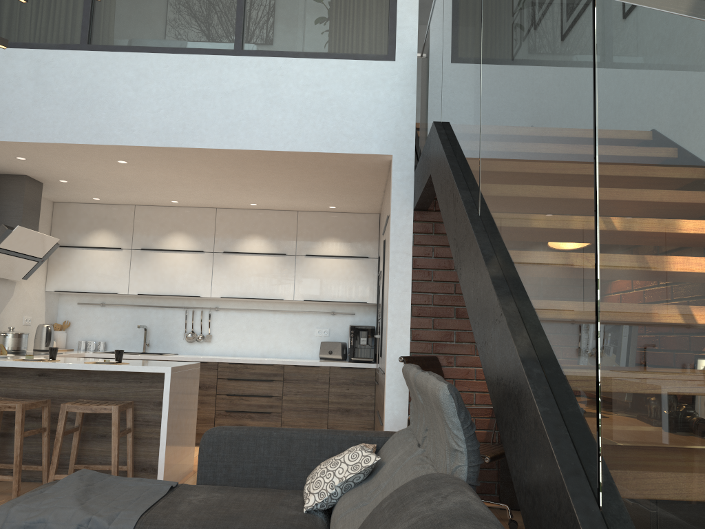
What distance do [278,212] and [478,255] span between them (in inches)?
184

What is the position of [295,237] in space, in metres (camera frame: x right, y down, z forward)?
(-0.60, -0.28, 6.40)

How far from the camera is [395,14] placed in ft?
14.8

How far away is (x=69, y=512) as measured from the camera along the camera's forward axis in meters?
2.21

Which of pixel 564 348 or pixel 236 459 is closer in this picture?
pixel 564 348

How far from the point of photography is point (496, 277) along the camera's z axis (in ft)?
5.77

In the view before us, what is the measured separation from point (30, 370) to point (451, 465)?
378cm

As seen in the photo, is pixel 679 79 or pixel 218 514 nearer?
pixel 679 79

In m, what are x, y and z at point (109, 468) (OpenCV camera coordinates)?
(-1.67, 1.40, 4.21)

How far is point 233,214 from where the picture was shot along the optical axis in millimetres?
6425

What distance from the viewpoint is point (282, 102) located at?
4403mm

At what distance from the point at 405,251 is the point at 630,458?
3.37 m

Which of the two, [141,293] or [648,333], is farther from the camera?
[141,293]

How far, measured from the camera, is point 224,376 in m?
5.96

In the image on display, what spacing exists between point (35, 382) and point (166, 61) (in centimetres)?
250

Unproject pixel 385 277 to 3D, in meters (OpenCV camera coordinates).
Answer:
(0.26, 0.10, 4.70)

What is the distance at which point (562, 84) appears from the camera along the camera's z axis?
1316mm

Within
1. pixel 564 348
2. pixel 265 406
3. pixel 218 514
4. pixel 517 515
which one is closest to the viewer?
pixel 564 348

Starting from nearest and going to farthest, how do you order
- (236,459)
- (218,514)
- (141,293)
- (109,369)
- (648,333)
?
(648,333), (218,514), (236,459), (109,369), (141,293)

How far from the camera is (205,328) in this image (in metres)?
6.60

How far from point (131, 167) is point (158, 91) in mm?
816

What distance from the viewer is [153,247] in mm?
6383

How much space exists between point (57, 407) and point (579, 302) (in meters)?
4.20
